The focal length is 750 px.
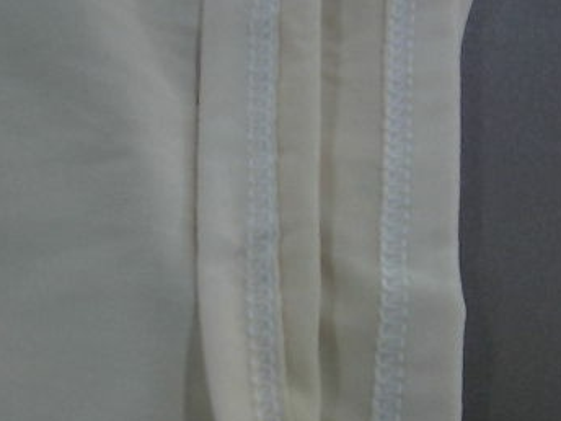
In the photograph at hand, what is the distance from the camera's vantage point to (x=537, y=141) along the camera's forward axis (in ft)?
0.658

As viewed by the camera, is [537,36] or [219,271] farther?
[537,36]

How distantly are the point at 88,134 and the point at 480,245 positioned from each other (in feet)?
0.328

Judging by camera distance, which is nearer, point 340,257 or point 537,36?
point 340,257

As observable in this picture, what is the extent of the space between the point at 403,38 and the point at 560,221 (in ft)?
0.198

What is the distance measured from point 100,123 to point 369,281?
7.4cm

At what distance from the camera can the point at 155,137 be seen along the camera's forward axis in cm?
17.9

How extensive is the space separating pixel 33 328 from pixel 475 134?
0.120 meters

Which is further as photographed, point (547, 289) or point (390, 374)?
point (547, 289)

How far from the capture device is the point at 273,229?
0.569 feet

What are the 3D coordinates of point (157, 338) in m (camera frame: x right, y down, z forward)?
(-0.028, 0.029, 0.169)

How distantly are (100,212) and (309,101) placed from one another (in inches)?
2.23

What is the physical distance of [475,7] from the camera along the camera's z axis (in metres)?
0.207

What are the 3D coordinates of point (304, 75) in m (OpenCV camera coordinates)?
(0.006, -0.033, 0.186)

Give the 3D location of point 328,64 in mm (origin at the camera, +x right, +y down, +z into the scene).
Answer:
(12, -36, 192)

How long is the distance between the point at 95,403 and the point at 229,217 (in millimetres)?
52

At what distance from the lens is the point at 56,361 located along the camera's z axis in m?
0.167

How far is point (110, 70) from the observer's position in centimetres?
18.2

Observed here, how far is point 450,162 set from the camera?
0.187m

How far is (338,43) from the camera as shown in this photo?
193 millimetres

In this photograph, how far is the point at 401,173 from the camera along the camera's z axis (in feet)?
0.604
